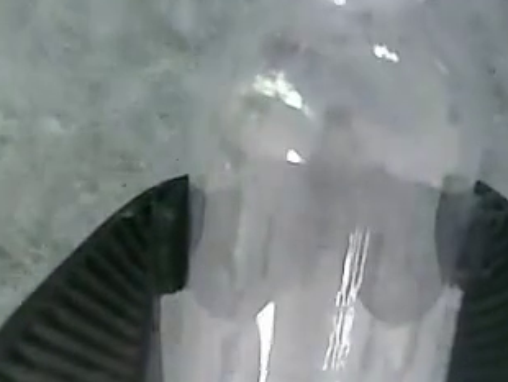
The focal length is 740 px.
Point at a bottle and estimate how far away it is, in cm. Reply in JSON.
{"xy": [333, 131], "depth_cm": 11.8}
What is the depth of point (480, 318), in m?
0.097
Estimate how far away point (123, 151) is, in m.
0.131
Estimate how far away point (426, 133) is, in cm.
11.9
